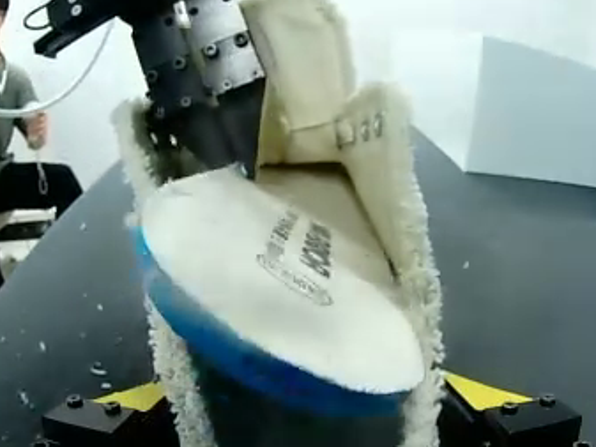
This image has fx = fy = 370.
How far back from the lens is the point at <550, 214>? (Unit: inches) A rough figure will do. roughly 11 in
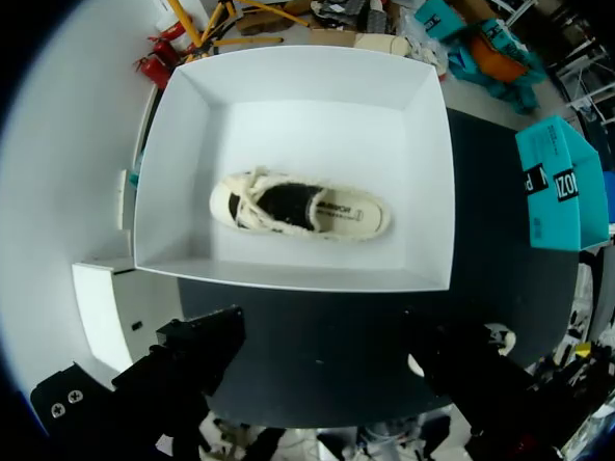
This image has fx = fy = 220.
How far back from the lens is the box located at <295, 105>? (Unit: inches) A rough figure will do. roughly 14 in
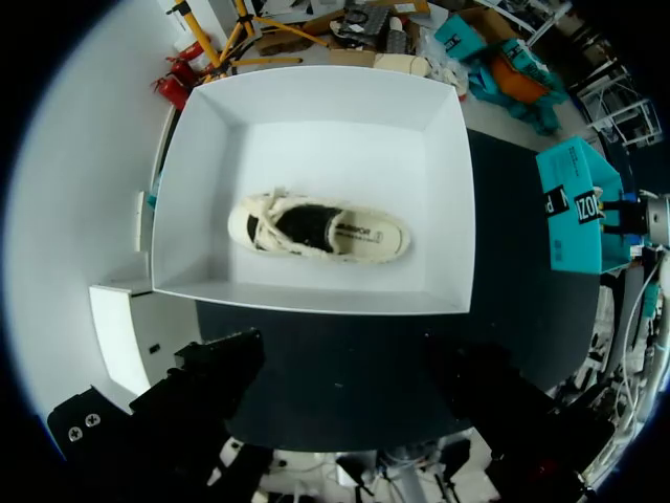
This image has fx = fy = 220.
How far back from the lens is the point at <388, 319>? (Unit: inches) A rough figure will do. roughly 14 in
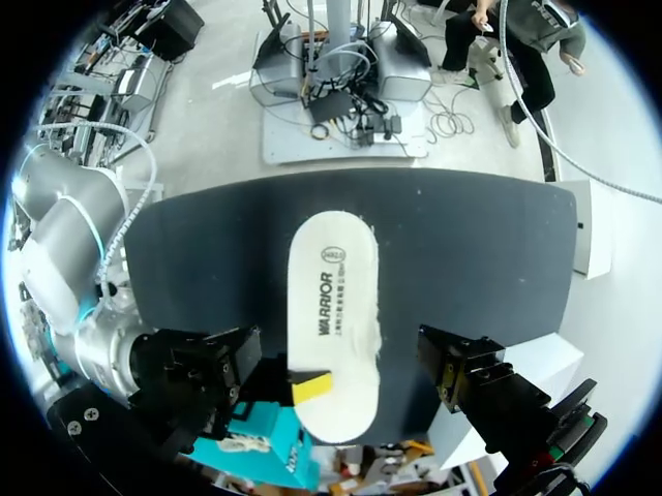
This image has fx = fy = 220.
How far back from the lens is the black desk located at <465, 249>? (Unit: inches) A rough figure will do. roughly 13 in
